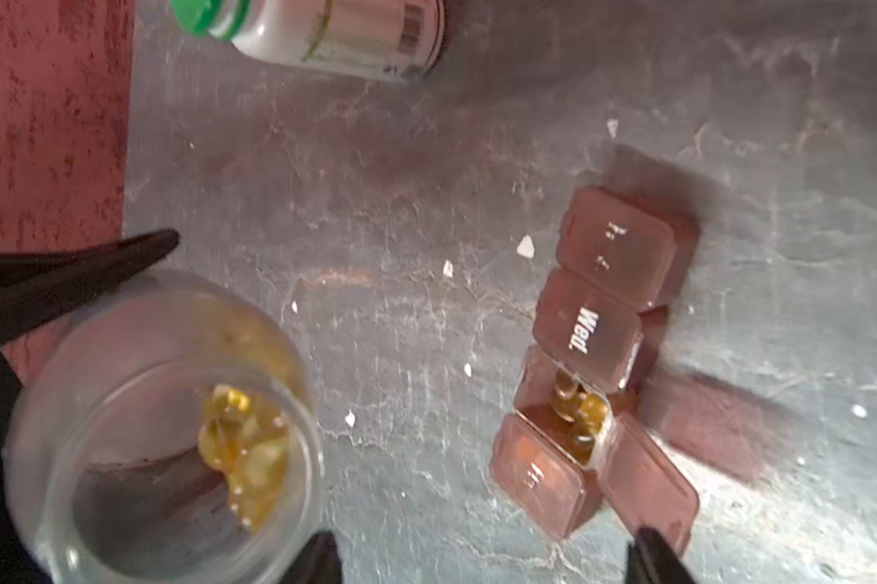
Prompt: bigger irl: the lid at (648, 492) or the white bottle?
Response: white bottle

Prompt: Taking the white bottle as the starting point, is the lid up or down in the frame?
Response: down

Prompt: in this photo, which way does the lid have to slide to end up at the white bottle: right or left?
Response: left

